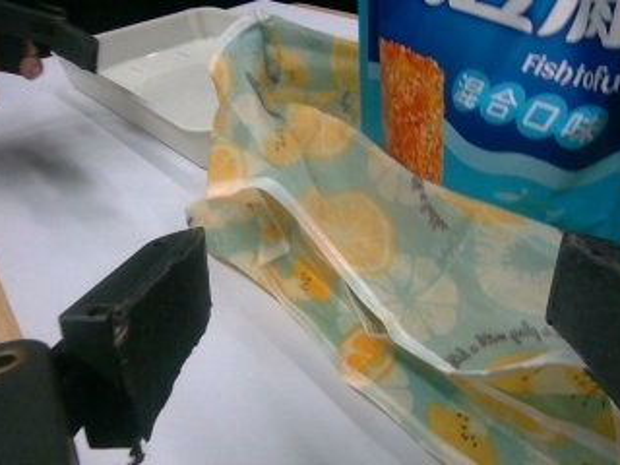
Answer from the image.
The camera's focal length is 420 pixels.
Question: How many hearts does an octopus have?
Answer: An octopus has three hearts.

Question: Could you estimate how far the snack bag at (518,95) is from the camera? Tell me briefly.
Answer: Around 14.9 cm.

Question: State how much farther from the camera pixel (12,194) is than the pouch at (392,262). Tell me briefly.
Answer: Approximately 14.8 cm.

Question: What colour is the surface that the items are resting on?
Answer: The surface is white.

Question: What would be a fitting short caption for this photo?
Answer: Gripper approaching a fruit-patterned bag

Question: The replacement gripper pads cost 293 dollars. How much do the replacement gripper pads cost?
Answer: 293 dollars

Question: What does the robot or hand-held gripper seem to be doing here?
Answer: Reaching to grasp a bag

